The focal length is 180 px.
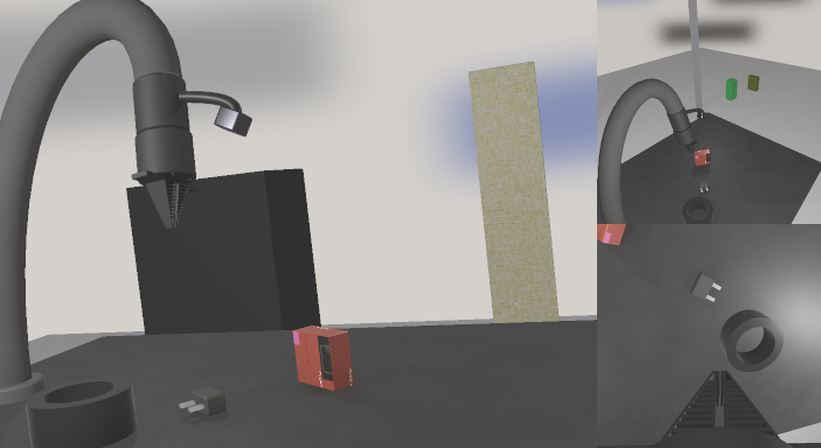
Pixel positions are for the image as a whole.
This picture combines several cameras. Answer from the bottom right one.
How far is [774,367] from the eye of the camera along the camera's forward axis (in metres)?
0.41

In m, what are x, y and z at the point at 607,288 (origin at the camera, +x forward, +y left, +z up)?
(0.284, 0.153, 0.072)

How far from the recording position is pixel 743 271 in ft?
1.00

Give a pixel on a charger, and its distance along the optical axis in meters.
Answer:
(703, 287), 0.283 meters

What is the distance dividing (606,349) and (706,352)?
17.7 cm

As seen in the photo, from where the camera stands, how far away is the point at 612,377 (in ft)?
1.14

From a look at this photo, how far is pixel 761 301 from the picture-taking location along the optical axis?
334 millimetres

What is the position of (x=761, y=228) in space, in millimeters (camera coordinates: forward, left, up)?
(282, -85, 174)

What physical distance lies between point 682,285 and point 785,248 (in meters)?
0.19

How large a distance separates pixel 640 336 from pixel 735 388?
0.26m

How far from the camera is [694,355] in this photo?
357 millimetres

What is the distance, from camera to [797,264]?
315 mm

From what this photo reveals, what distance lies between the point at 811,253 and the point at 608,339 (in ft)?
1.28

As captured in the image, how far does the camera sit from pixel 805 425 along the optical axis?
1.711 ft

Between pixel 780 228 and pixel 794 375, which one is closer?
pixel 780 228

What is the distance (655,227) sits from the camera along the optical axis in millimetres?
261
